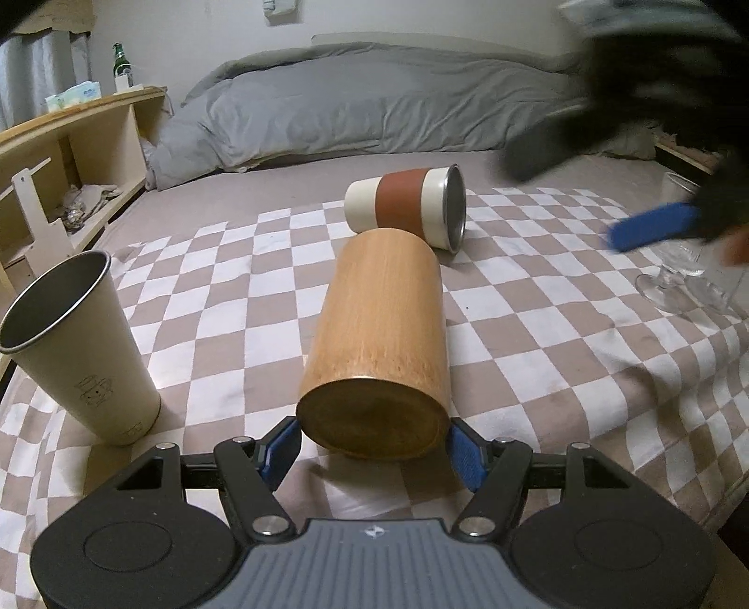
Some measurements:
The distance of the checked cloth seen at (539, 337) from the brown-banded cup seen at (407, 213) is about 14.9 cm.
The breadth of the wooden cup seen at (379, 346) is about 6.0 cm.
The real-world distance between the metal tumbler seen at (80, 346) and the wooden cup seen at (379, 346) is approximately 14.2 cm.
Of the brown-banded cup seen at (407, 213) and the wooden cup seen at (379, 346), the more distant from the viewpoint is the brown-banded cup.
